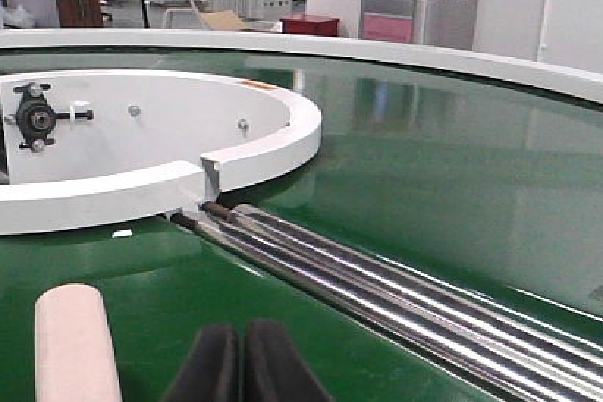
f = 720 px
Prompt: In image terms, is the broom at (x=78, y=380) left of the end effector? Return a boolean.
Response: True

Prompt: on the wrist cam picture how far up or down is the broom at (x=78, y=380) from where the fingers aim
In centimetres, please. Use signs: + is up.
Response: -12.8

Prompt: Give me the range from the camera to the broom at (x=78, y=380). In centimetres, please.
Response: 33.3

